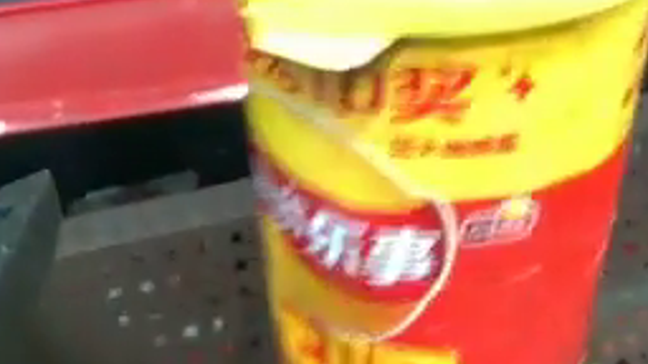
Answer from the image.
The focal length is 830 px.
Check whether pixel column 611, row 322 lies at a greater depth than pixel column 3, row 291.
Yes.
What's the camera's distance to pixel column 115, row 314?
Pixel column 115, row 314 sits about 283mm away.
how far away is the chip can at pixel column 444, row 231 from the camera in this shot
The chip can at pixel column 444, row 231 sits about 138mm away.
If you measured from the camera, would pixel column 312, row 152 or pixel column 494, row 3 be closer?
Pixel column 494, row 3, I think.
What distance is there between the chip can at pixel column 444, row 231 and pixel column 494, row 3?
Close to 42mm.
